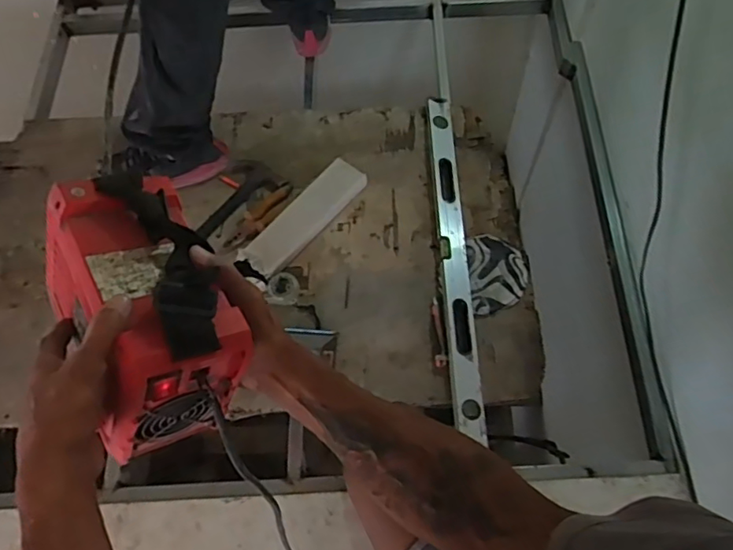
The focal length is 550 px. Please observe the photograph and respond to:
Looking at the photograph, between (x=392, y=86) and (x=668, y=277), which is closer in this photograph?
(x=668, y=277)

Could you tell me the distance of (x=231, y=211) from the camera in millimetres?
1203

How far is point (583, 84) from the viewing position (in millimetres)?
1330

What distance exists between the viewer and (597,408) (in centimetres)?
134.5

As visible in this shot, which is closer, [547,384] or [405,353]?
[405,353]

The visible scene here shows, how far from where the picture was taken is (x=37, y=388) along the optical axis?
410mm

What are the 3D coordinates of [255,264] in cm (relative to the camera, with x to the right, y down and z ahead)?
(-21.7, -2.1, 110.3)

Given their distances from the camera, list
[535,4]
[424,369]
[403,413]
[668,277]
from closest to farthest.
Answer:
[403,413], [668,277], [424,369], [535,4]

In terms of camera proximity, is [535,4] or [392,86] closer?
[535,4]

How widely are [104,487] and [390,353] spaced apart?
564mm

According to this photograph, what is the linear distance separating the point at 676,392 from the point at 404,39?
4.042 ft

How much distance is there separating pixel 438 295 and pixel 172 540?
25.15 inches

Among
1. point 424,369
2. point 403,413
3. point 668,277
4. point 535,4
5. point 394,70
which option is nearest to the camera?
point 403,413

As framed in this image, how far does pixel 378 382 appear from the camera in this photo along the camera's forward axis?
41.08 inches

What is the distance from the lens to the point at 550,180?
5.206ft

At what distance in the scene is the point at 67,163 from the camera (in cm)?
126.7

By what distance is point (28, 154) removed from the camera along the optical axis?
1271mm

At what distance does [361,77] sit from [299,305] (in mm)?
992

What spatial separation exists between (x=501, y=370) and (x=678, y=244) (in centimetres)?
37.4

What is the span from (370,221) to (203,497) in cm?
61.1

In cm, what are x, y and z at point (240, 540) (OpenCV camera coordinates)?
(-21.3, 45.1, 95.2)

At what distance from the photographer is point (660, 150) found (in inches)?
36.36

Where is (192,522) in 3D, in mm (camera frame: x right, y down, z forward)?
(-298, 425, 970)
